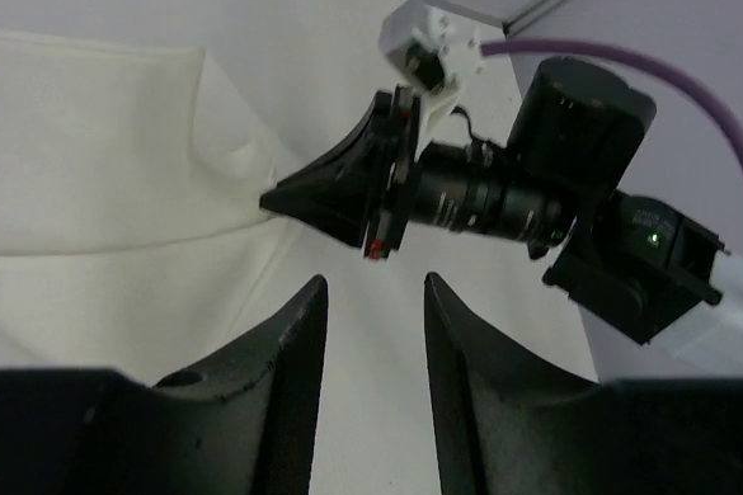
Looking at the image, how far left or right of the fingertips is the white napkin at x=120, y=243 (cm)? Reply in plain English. Just about 20.9 centimetres left.
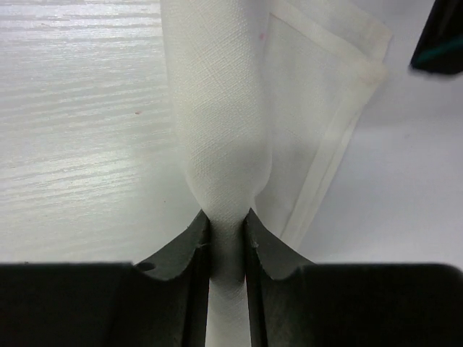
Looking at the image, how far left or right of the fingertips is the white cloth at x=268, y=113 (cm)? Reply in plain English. Just about 2.2 centimetres right.
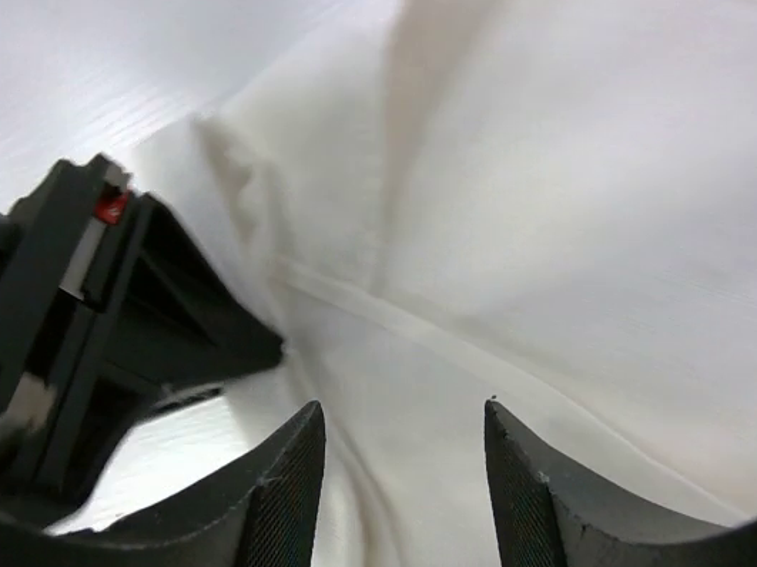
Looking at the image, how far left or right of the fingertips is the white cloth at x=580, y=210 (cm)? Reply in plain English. Just about 5.7 centimetres right.
